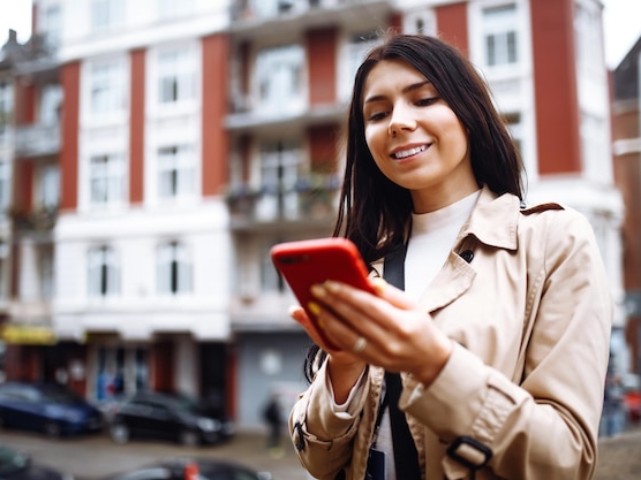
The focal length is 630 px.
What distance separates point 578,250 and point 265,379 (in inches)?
612

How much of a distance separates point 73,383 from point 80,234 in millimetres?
4480

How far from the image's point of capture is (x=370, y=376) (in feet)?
4.10

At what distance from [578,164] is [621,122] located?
71.0 inches

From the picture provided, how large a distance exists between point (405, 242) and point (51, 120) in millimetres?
20553

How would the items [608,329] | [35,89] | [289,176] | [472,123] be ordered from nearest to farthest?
1. [608,329]
2. [472,123]
3. [289,176]
4. [35,89]

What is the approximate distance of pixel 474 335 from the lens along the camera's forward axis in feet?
3.53

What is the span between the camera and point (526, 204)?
53.6 inches

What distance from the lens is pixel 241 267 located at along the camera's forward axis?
16.5m

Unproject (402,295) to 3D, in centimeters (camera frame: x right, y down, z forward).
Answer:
(12, 8, 93)

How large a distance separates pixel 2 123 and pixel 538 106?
16.6m

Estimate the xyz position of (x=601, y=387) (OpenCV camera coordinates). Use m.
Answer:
(0.47, 0.25, 1.05)

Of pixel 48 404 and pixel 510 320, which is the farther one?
pixel 48 404

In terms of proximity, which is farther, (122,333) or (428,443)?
(122,333)

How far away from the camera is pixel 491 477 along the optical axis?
1034 mm

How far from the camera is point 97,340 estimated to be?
692 inches

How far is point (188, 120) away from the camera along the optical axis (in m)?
16.7

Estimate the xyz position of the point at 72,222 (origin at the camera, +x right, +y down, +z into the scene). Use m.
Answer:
(-7.09, -0.49, 17.86)

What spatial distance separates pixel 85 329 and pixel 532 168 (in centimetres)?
1237

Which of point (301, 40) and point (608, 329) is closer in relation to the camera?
point (608, 329)

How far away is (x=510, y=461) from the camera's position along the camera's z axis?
3.20 feet

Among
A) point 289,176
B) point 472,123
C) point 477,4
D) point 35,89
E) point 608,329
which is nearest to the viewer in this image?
point 608,329

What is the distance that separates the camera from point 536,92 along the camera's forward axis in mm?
13351
